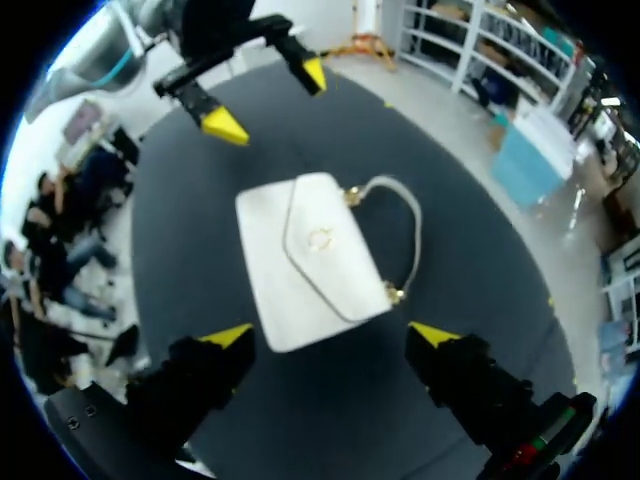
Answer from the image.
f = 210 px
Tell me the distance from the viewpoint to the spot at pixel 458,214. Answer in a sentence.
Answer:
Seen from the camera, the spot at pixel 458,214 lies at a depth of 30.7 centimeters.
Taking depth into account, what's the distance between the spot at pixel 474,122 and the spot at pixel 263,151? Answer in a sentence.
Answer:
The distance from the spot at pixel 474,122 to the spot at pixel 263,151 is 244.5 centimeters.
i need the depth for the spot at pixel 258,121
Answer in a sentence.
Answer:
The distance between the lens and the spot at pixel 258,121 is 41.6 centimeters.
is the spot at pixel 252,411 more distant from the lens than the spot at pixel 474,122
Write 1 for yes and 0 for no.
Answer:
0
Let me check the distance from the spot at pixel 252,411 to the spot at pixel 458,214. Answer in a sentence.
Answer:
The Euclidean distance from the spot at pixel 252,411 to the spot at pixel 458,214 measures 43.1 centimeters.
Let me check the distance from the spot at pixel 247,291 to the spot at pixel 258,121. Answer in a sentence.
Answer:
The real-world distance between the spot at pixel 247,291 and the spot at pixel 258,121 is approximately 39.0 centimeters.
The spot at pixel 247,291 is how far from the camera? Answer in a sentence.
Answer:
Along the camera's viewing axis, the spot at pixel 247,291 is 27.3 centimeters out.
